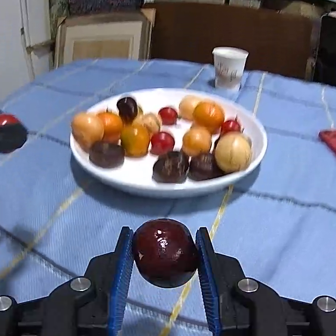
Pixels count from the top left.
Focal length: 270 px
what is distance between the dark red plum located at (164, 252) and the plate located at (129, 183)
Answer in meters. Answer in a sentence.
A string stretched from the dark red plum located at (164, 252) to the plate located at (129, 183) would measure 0.148 meters.
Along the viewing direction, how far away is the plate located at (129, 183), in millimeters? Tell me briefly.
The depth of the plate located at (129, 183) is 247 millimeters.
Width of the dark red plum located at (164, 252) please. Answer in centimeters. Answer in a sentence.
The physical width of the dark red plum located at (164, 252) comes out to 2.7 centimeters.
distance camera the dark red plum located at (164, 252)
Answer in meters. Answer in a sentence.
The range from the camera to the dark red plum located at (164, 252) is 0.105 meters.
